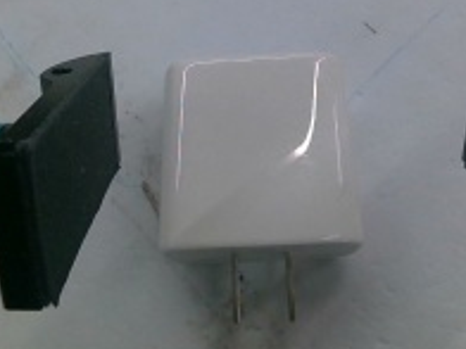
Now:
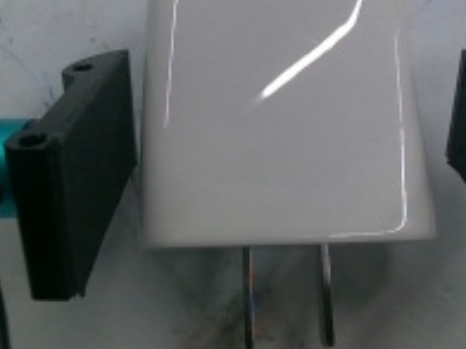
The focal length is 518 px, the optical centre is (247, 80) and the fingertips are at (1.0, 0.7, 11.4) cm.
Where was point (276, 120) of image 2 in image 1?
[251, 165]
